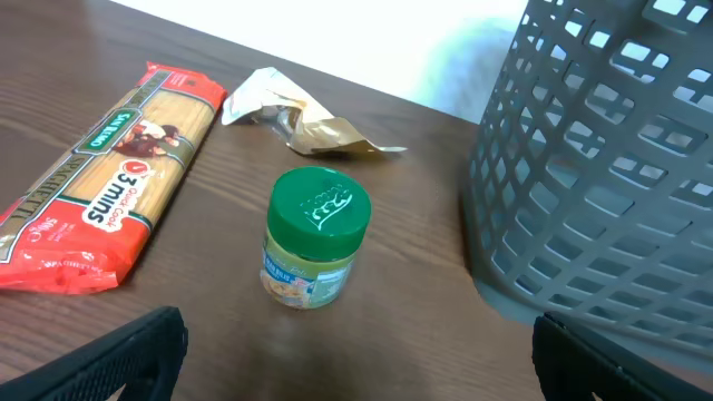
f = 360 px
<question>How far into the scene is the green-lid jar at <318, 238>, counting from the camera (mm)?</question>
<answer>211 mm.</answer>
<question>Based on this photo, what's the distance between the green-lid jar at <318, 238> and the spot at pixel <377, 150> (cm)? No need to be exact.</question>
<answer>22 cm.</answer>
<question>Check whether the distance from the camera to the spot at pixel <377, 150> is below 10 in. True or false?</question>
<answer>False.</answer>
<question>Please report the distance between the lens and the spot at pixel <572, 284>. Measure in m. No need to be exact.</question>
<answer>0.27 m.</answer>
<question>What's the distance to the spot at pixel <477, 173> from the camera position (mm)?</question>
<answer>369 mm.</answer>
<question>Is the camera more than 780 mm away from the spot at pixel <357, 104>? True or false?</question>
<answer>False.</answer>
